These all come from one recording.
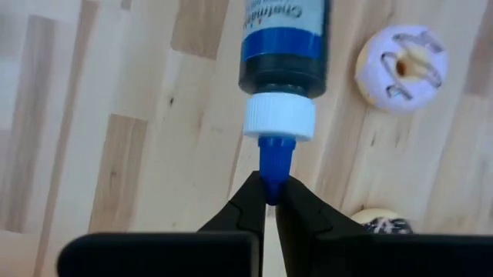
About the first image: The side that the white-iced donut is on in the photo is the right.
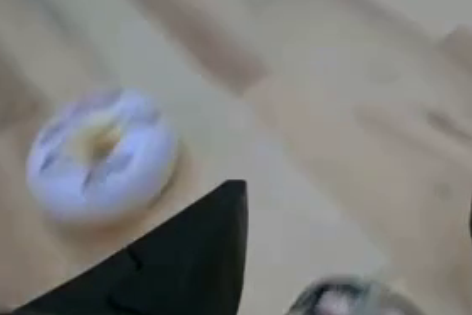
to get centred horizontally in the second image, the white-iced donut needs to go right.
